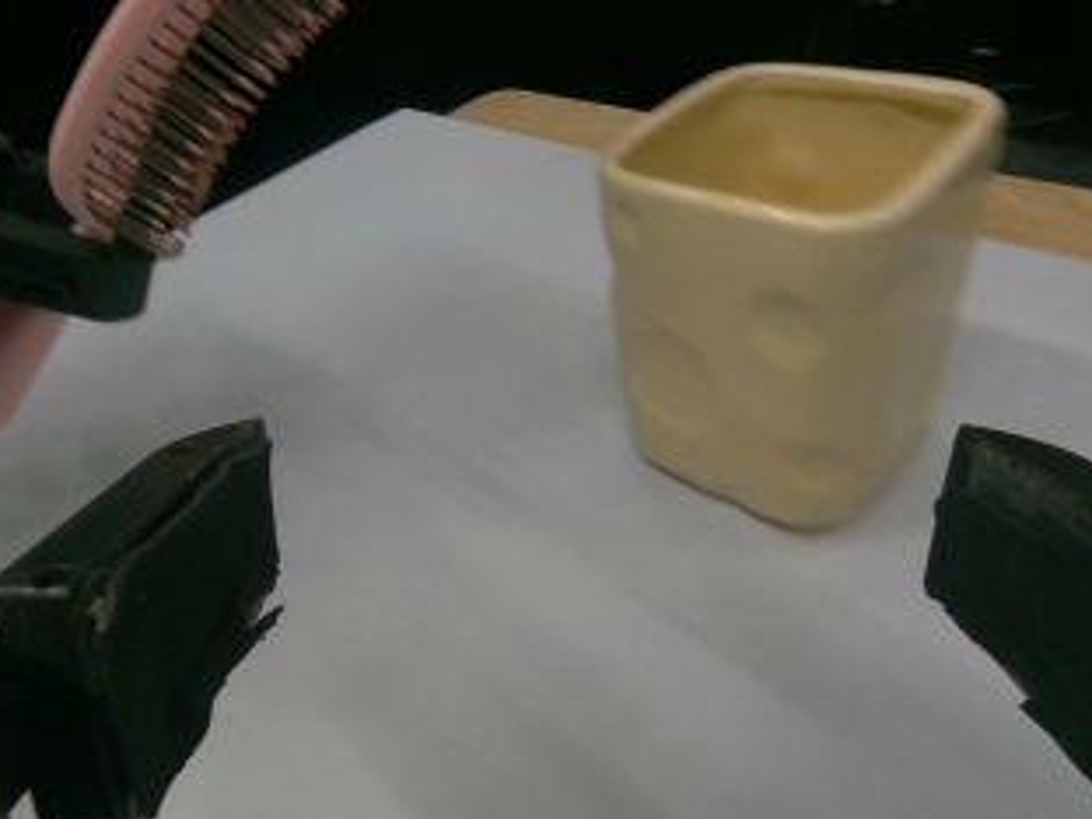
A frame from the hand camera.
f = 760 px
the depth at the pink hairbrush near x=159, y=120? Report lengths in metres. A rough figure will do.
0.18 m
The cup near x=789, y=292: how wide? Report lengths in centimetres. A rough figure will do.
10 cm
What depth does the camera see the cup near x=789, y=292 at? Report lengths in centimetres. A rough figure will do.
18 cm
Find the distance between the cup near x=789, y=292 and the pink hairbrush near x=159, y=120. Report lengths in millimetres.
152 mm
